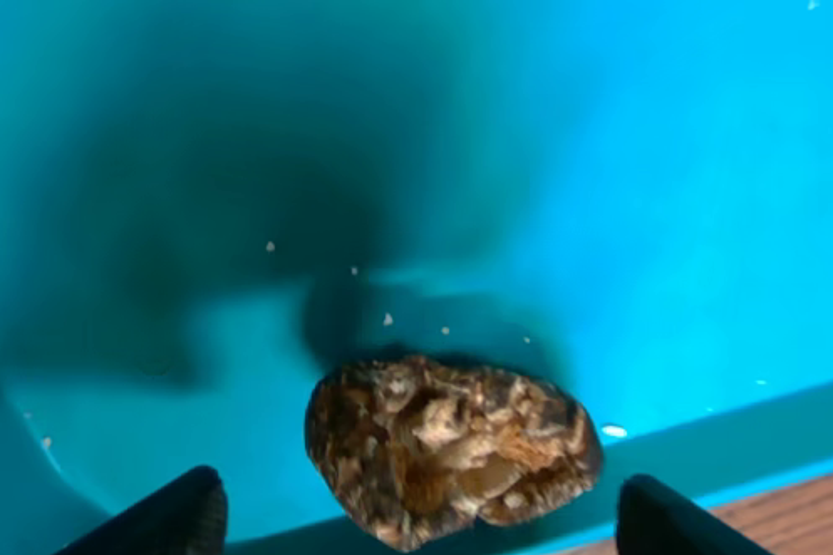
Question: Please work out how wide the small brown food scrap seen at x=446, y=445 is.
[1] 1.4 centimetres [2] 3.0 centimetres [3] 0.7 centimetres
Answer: [2]

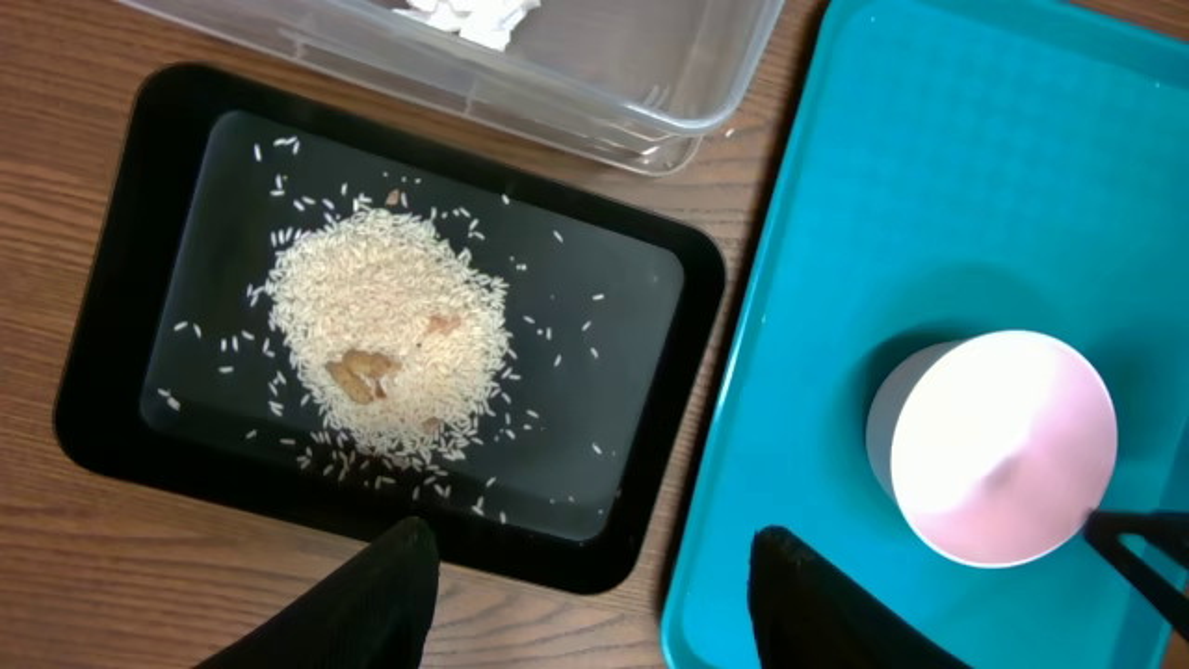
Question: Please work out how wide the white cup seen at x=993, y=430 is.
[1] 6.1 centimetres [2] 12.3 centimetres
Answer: [2]

